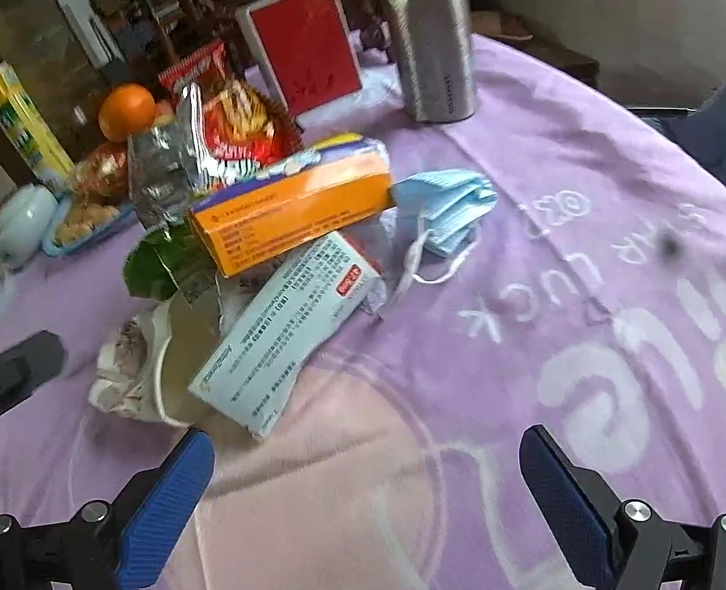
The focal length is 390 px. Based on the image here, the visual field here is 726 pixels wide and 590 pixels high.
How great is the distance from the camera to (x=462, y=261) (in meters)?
0.217

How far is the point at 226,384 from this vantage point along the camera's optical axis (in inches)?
6.41

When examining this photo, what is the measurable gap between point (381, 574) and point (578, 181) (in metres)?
0.267

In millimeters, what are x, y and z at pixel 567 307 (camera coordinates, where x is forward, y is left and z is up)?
(182, -107, -5)

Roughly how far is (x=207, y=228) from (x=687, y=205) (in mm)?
291

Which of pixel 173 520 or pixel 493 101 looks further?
pixel 493 101

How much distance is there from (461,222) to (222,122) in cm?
14.7

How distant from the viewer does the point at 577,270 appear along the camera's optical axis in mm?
193

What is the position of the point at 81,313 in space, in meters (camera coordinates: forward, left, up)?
(0.292, 0.265, -0.012)

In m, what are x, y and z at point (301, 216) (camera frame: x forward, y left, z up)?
(0.169, 0.027, 0.035)

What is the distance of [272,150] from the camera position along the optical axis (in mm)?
210

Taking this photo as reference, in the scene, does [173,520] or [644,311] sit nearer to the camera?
[173,520]

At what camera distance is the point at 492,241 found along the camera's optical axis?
221 millimetres

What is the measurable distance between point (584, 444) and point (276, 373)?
14.3 centimetres

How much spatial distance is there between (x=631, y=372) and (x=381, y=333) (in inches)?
5.15

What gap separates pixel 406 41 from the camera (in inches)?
10.76

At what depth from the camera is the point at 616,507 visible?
6.4cm

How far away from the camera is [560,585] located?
0.106m

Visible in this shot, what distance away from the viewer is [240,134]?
0.200m

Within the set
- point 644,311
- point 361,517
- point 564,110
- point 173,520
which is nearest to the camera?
point 173,520

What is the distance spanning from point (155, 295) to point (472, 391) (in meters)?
0.191

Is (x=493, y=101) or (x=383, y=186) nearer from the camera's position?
(x=383, y=186)

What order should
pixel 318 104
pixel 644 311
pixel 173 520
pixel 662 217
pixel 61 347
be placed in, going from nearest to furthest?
1. pixel 173 520
2. pixel 61 347
3. pixel 644 311
4. pixel 662 217
5. pixel 318 104
